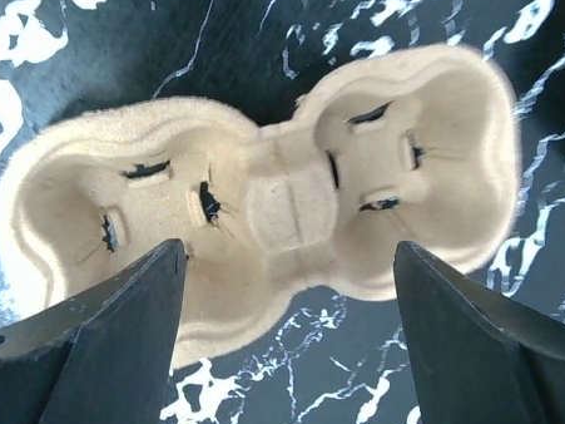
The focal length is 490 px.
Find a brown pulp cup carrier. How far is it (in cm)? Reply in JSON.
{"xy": [399, 149], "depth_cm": 25.0}
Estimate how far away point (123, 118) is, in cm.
17.1
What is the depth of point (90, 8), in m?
0.20
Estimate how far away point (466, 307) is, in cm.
9.0
